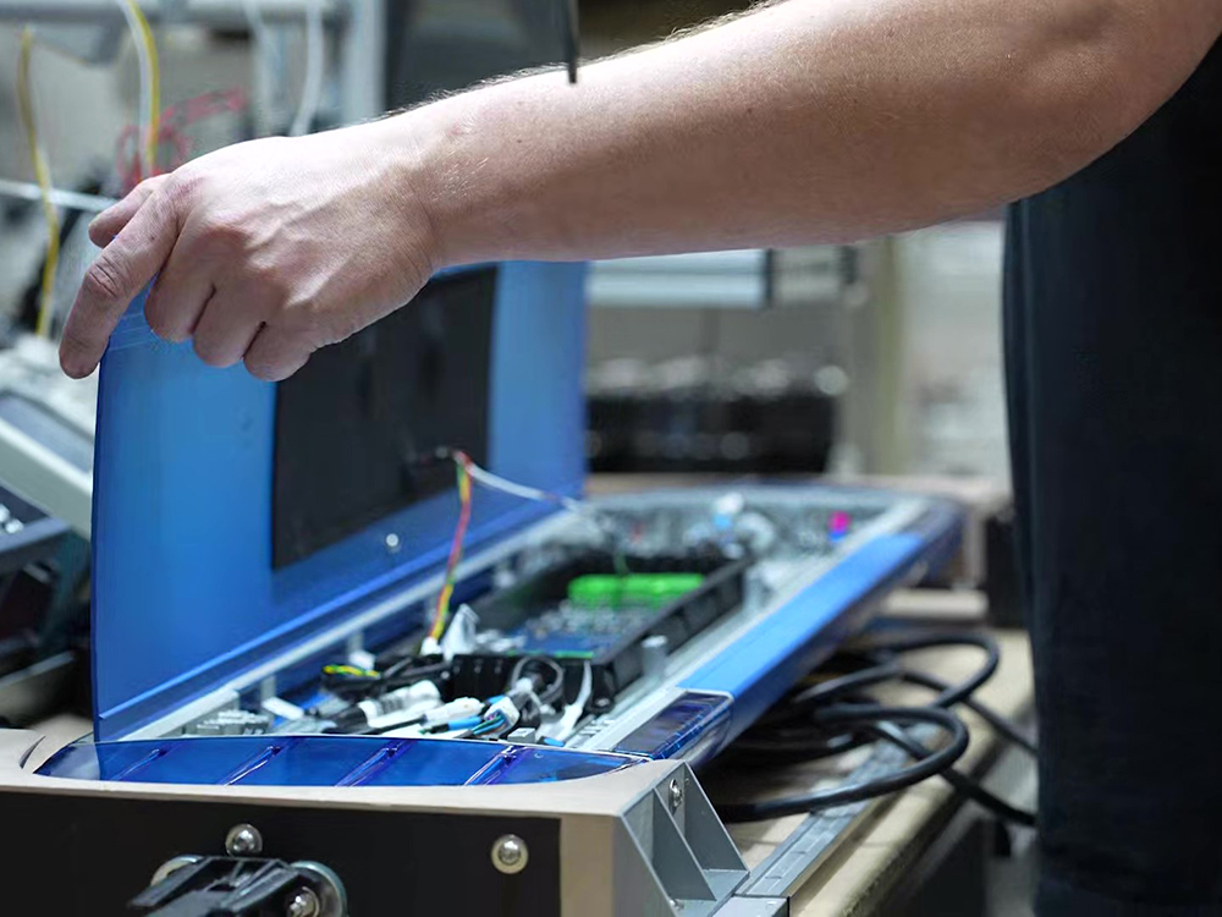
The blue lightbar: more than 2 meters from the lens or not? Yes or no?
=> no
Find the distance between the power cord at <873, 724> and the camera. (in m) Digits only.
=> 1.82
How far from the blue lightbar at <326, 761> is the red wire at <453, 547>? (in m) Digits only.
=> 0.55
